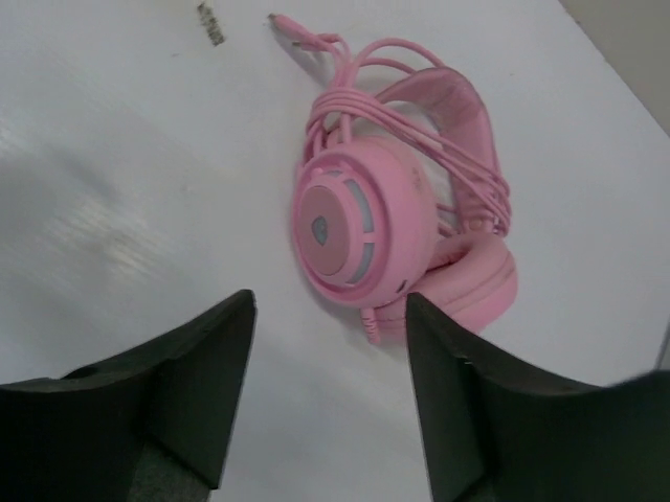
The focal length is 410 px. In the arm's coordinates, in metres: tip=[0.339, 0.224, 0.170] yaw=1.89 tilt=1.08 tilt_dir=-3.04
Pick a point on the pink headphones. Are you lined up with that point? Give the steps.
Pink headphones: at (369, 227)
Going straight down, the gripper lands at: (256, 307)
Gap right in the picture ≈ 0.042 m
Gap up in the picture ≈ 0.041 m
Picture right, in the arm's axes = (cos(yaw), sin(yaw)) = (cos(1.89), sin(1.89)) = (-0.314, 0.949)
Picture up, in the arm's axes = (-sin(yaw), cos(yaw)) = (-0.949, -0.314)
Move = gap right * picture right + gap up * picture up = 0.042 * (-0.314, 0.949) + 0.041 * (-0.949, -0.314) = (-0.052, 0.027) m
New position = tip + move = (0.339, 0.224) + (-0.052, 0.027) = (0.287, 0.251) m
Distance to move = sqrt((-0.052)^2 + 0.027^2) = 0.059 m
Lined up (within 0.02 m)? 0.059 >= 0.02, so no
